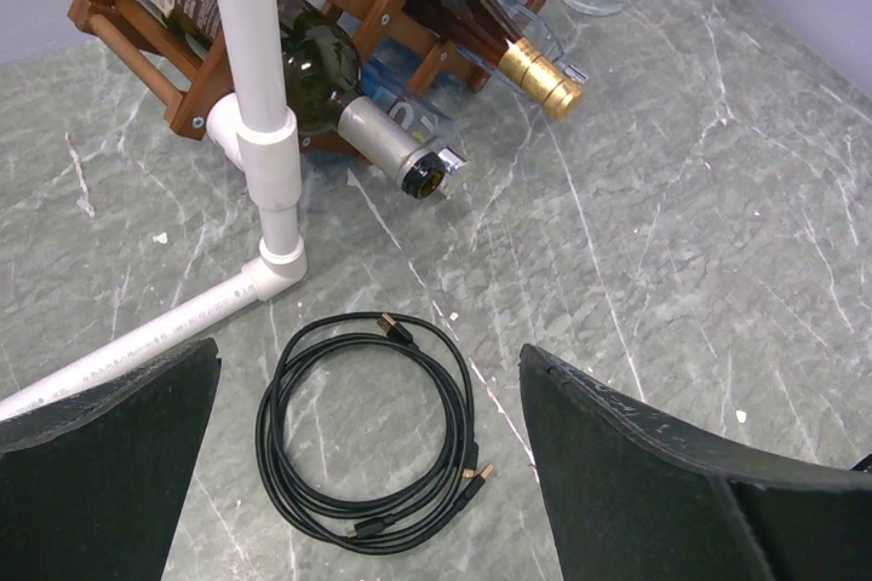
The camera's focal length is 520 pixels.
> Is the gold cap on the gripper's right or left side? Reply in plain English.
Confirmed: right.
